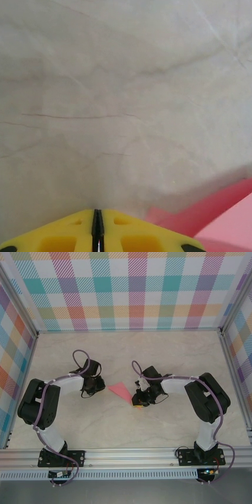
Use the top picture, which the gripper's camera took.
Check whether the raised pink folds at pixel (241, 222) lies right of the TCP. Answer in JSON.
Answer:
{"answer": true}
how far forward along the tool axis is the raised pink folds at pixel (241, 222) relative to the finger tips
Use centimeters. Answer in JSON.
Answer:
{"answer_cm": 1.8}
